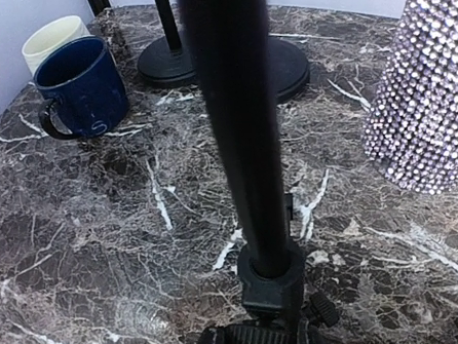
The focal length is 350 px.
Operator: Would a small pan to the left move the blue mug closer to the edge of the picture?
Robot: No
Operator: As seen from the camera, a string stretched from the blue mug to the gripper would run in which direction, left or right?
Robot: Right
